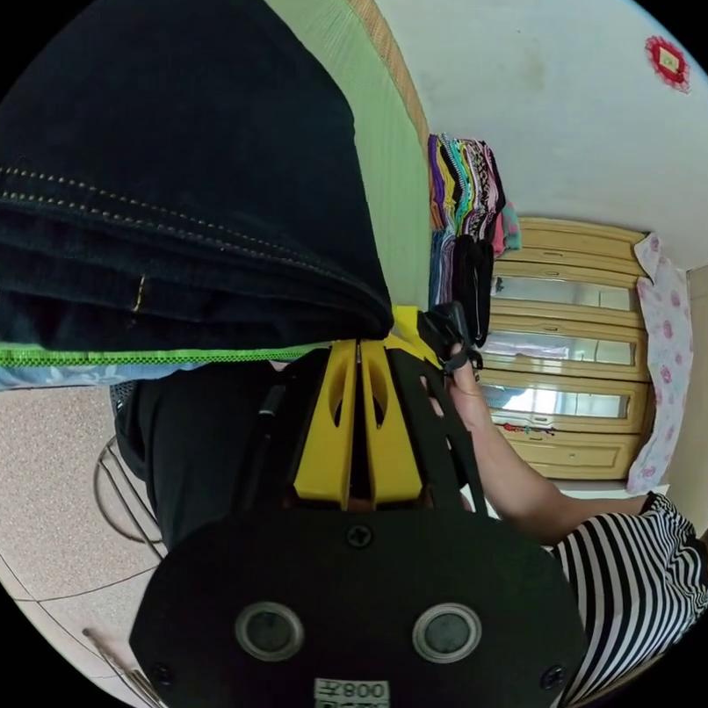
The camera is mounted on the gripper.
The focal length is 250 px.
Depth estimate for point (545, 246), please.
1.65 m
I want to know how far point (557, 444) is from the camera.
1.74 m
If you measured from the camera, would point (263, 524) or point (572, 261) be closer?
Point (263, 524)
From point (552, 323), how far is point (525, 393)?
0.68 m
Let me check the distance from point (530, 220) to point (545, 246).
0.28 m
